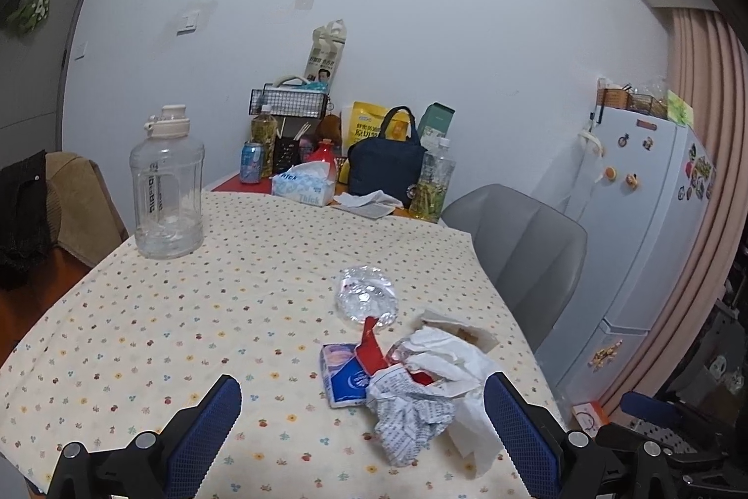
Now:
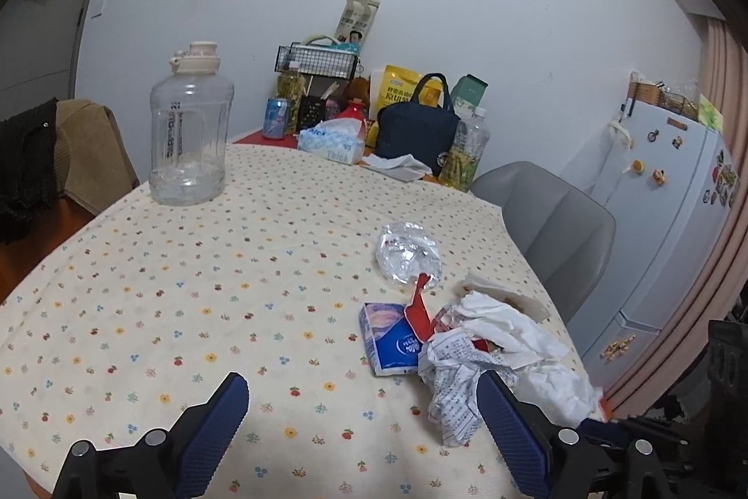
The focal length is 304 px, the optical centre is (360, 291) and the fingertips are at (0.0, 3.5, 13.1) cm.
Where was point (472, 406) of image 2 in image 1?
[408, 431]
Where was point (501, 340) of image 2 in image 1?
[443, 371]
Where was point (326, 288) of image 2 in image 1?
[291, 332]
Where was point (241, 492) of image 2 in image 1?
out of view
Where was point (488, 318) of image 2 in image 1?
[433, 351]
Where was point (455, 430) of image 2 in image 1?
[395, 453]
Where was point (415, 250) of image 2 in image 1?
[372, 292]
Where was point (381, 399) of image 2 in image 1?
[337, 427]
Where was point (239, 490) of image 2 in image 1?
out of view
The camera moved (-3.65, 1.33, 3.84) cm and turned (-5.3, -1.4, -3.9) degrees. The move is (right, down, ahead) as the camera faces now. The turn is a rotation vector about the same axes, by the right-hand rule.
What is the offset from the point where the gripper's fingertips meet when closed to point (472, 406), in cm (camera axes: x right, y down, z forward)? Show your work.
Match in image 1: (408, 431)
Lens distortion: too large to triangulate
Depth ≈ 17.3 cm
Right of the camera ≈ 7.1 cm
Down from the camera ≈ 7.3 cm
Offset = (right, down, depth) - fingertips = (7.1, 7.3, 17.3) - (0.0, 3.5, 13.1) = (7.1, 3.8, 4.2) cm
Between the fingers? no
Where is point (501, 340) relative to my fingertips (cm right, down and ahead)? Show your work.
Match in image 1: (443, 371)
Lens distortion: too large to triangulate
Depth ≈ 22.3 cm
Right of the camera ≈ 11.3 cm
Down from the camera ≈ 4.0 cm
Offset = (right, down, depth) - fingertips = (11.3, 4.0, 22.3) - (0.0, 3.5, 13.1) = (11.3, 0.5, 9.2) cm
Between the fingers? no
